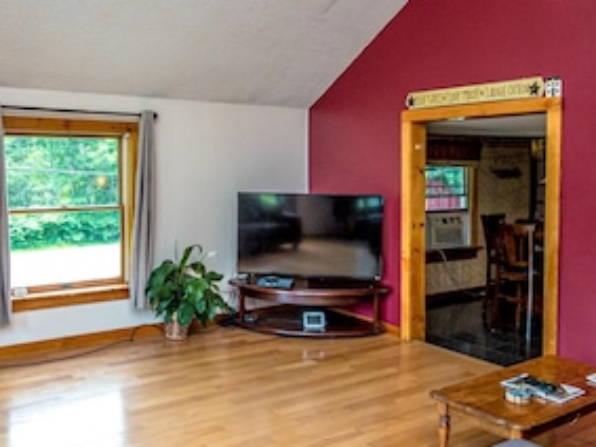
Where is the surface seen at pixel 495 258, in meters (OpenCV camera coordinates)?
(1.85, 0.31, 6.18)

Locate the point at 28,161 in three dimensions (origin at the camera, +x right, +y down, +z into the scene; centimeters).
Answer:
(-215, -50, 495)

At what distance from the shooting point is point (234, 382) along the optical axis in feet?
14.4

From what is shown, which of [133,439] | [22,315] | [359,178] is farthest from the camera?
[359,178]

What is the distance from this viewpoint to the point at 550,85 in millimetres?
4364

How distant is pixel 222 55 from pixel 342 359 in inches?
102

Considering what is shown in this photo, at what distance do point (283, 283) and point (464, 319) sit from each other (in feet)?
6.19

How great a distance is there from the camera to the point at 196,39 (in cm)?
479

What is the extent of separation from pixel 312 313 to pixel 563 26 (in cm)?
300

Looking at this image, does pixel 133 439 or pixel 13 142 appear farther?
pixel 13 142

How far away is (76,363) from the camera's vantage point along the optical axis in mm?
4711

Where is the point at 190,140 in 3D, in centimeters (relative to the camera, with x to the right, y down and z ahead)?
(-98, -76, 570)

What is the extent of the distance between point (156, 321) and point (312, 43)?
2764 mm

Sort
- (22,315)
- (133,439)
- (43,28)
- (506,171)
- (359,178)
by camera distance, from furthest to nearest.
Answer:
(506,171) → (359,178) → (22,315) → (43,28) → (133,439)

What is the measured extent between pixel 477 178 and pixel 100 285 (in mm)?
4360

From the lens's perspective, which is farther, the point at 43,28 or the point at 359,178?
the point at 359,178

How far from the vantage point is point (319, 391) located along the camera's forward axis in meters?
4.25

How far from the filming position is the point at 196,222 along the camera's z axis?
581 cm

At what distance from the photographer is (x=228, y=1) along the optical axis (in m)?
4.48

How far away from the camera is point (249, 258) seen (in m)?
5.84

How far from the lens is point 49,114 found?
4886 millimetres

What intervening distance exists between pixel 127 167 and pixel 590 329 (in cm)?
374
